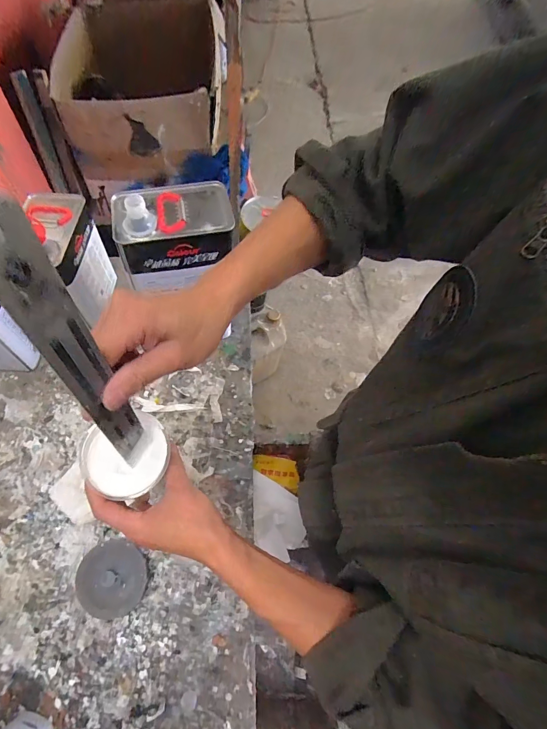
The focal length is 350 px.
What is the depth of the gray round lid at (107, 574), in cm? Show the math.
Edge pixels: (113, 538), (113, 620)
Physical span ~ 12.0 cm
Apparent span = 620 - 538 = 82 px
Depth = focal length * physical span / apparent span = 350 * 12.0 / 82 = 51.2 cm
